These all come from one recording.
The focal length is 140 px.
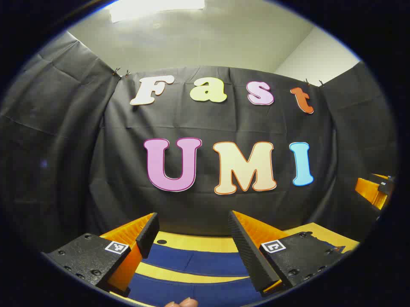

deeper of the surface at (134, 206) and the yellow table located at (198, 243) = surface at (134, 206)
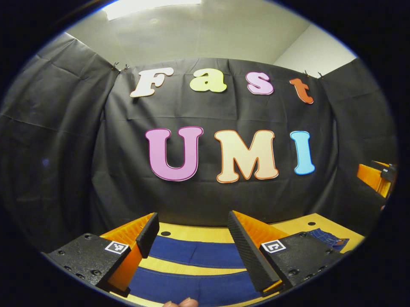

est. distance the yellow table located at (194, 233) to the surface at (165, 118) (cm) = 74.9
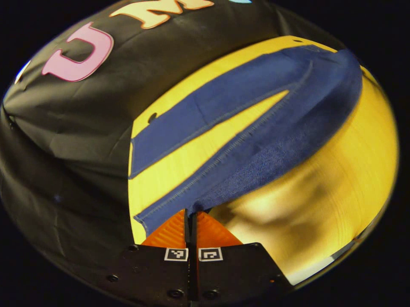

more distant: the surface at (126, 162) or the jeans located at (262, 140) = surface at (126, 162)
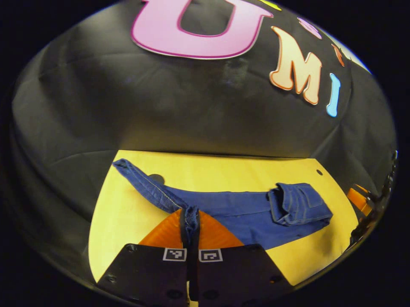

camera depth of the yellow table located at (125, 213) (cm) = 23.1
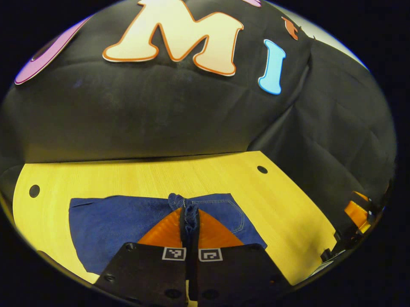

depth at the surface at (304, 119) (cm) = 53.9
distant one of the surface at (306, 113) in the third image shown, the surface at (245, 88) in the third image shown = surface at (245, 88) in the third image shown
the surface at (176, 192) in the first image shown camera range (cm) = 67.2
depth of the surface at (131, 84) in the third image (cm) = 43.0
